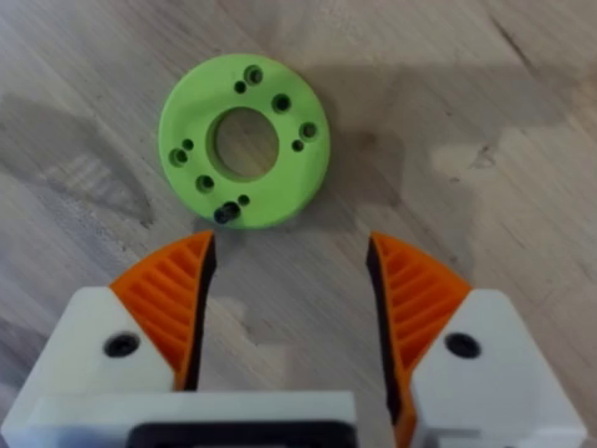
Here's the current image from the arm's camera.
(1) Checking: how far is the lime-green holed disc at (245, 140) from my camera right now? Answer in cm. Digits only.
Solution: 24.7
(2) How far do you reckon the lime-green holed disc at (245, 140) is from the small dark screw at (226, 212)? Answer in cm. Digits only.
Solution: 4.2
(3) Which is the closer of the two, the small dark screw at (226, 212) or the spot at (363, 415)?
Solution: small dark screw at (226, 212)
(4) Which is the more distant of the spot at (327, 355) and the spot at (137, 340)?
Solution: spot at (327, 355)
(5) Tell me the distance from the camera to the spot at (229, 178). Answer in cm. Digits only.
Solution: 24.1
